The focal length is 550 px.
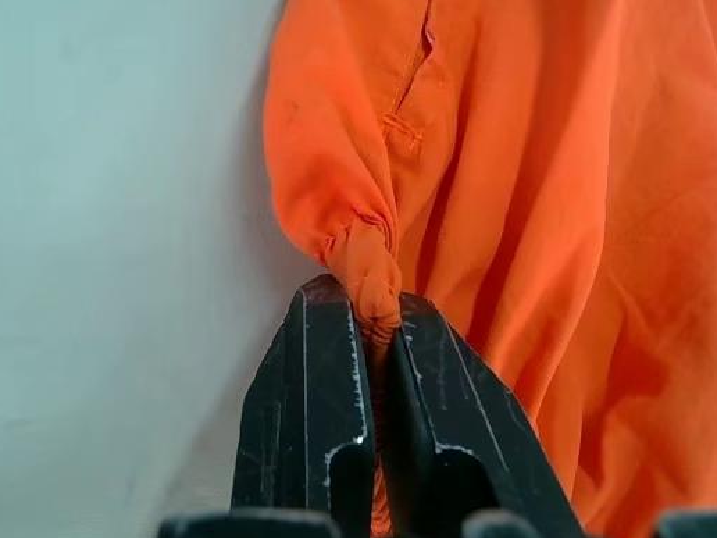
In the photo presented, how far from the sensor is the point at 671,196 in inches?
4.70

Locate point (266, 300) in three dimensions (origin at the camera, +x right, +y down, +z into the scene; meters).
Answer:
(-0.020, 0.007, 0.120)

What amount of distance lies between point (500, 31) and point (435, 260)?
51mm

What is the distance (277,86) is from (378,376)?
0.057 metres

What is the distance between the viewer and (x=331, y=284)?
85 mm

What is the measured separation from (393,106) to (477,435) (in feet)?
0.222

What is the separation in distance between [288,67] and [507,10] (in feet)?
0.163

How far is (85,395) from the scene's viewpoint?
10.8 centimetres

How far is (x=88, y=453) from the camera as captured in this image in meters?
0.107

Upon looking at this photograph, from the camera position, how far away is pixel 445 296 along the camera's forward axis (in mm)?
103

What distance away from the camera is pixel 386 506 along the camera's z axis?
7.3 cm

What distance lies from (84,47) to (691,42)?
135 mm

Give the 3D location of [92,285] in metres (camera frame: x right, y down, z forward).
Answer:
(-0.055, 0.003, 0.110)

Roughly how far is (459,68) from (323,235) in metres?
0.048

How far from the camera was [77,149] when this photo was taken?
112 mm

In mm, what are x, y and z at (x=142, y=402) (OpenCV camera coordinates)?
(-45, 28, 110)

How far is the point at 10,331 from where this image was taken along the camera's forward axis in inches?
4.16

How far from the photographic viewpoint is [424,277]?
0.106 meters
